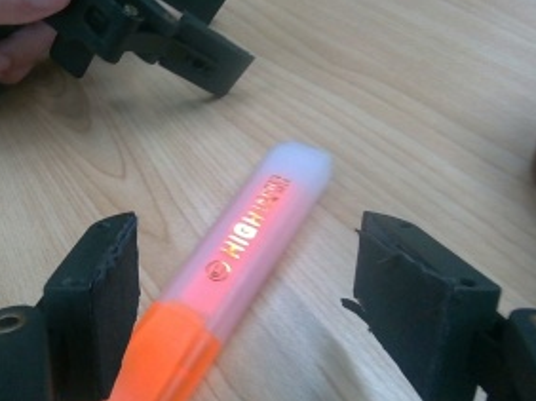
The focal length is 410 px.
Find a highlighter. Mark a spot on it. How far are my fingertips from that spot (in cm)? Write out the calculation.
Where the fingertips would meet: at (244, 242), depth ~ 11.2 cm
Highlighter: at (187, 325), depth ~ 11.8 cm
Ahead = object depth - fingertip depth = 11.8 - 11.2 = 0.6 cm
Right of the fingertips ~ -1.6 cm
Down from the fingertips ~ 2.4 cm
Distance = sqrt(ahead**2 + right**2 + down**2) = sqrt(0.6**2 + (-1.6)**2 + 2.4**2) = 2.9 cm
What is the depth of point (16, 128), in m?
0.205
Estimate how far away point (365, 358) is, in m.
0.119
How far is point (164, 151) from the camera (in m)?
0.183
